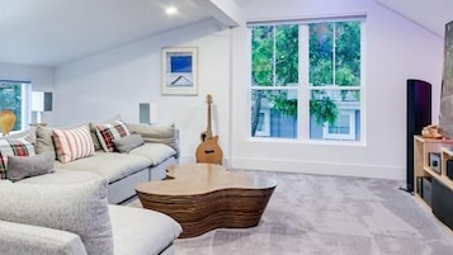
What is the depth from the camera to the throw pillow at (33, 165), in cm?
333.6
